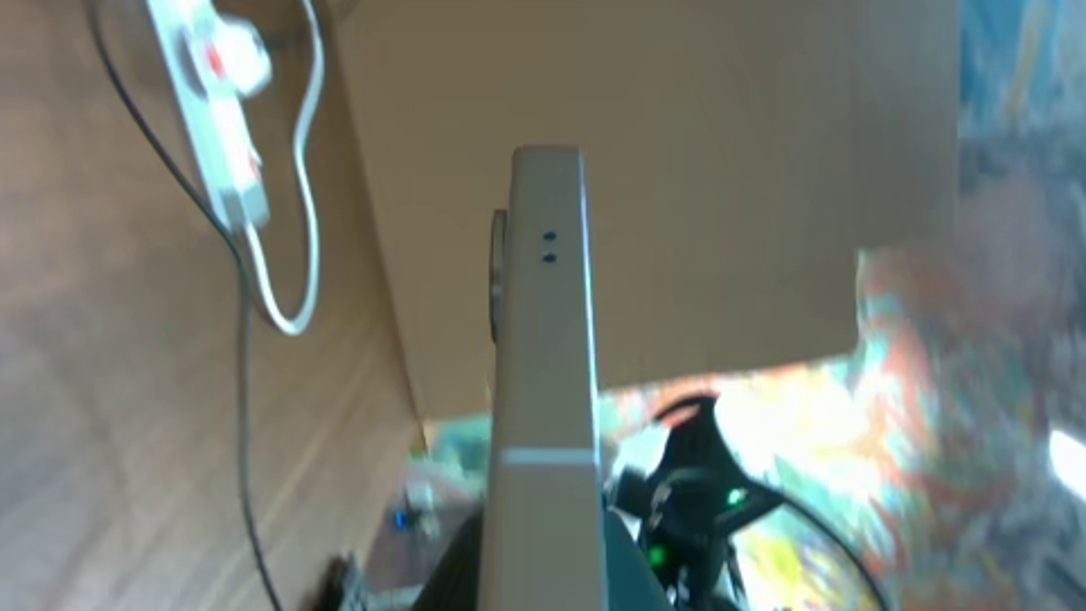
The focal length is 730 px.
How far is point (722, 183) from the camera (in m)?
0.961
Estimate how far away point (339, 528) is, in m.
0.713
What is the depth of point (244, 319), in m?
0.579
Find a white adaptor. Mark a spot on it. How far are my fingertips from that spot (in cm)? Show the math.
Where the fingertips would meet: at (535, 551), depth ≈ 9.5 cm
White adaptor: at (212, 50), depth ≈ 49.3 cm
Forward = object depth - fingertip depth = 49.3 - 9.5 = 39.8 cm
Right of the fingertips ≈ -22.3 cm
Down from the fingertips ≈ -19.8 cm
Total distance = √(forward² + right² + down²) = √(39.8² + (-22.3)² + (-19.8)²) = 49.7 cm
